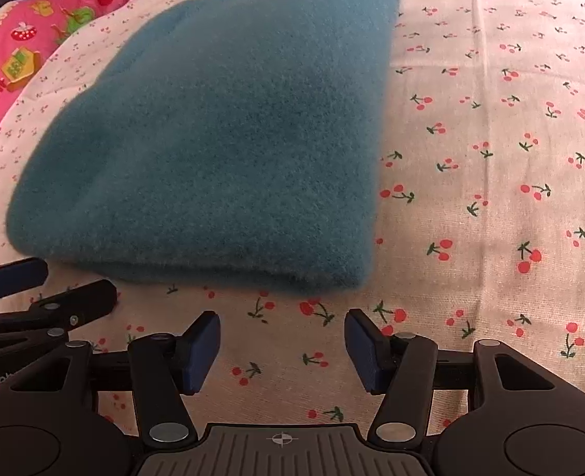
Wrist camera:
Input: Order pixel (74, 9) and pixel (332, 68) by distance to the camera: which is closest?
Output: Pixel (332, 68)
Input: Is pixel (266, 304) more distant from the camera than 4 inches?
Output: Yep
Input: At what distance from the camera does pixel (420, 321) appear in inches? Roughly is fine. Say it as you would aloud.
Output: Six inches
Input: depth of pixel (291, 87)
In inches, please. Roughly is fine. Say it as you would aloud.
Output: Seven inches
